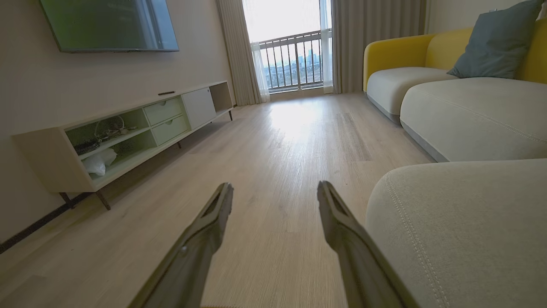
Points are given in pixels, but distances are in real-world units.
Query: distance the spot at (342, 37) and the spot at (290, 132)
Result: 2.08 metres
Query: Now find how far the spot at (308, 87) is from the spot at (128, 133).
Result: 2.85 metres
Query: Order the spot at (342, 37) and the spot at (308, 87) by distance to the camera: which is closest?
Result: The spot at (342, 37)
